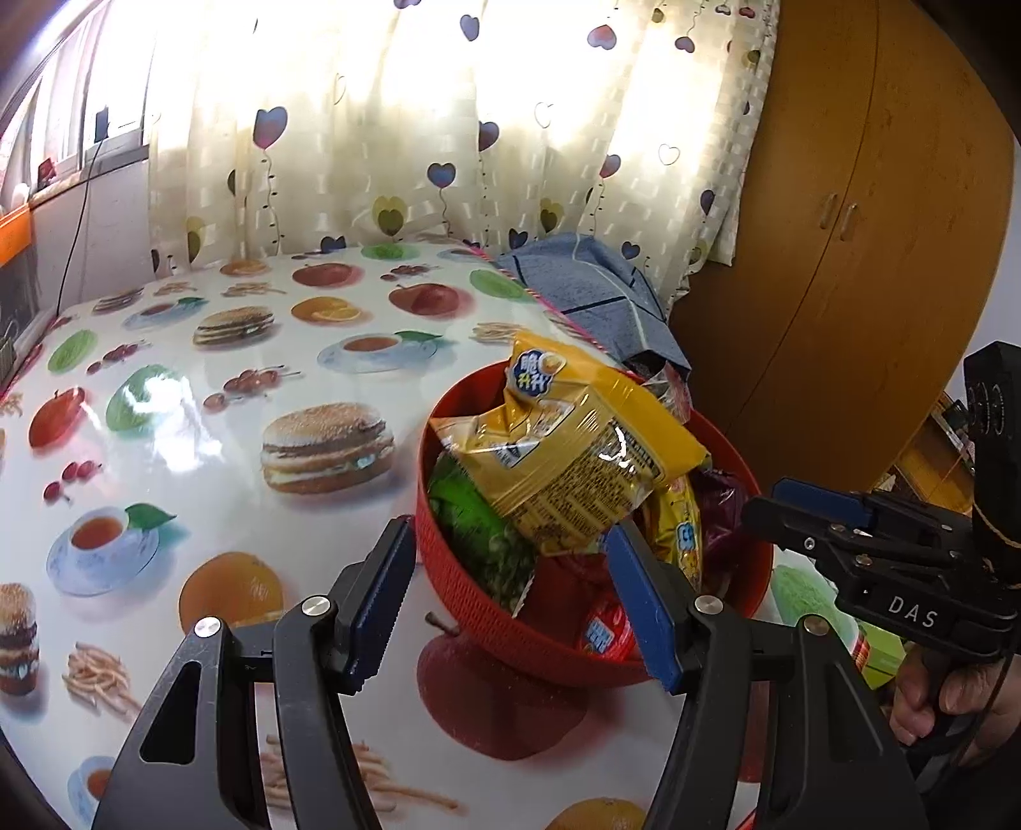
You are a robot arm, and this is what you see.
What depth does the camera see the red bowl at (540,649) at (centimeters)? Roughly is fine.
About 13 centimeters from the camera.
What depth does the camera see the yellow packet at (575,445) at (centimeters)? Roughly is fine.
About 15 centimeters from the camera.
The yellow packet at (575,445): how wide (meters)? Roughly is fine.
0.08 meters or so.
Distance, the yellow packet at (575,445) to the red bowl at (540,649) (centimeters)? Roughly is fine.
About 8 centimeters, straight-line.
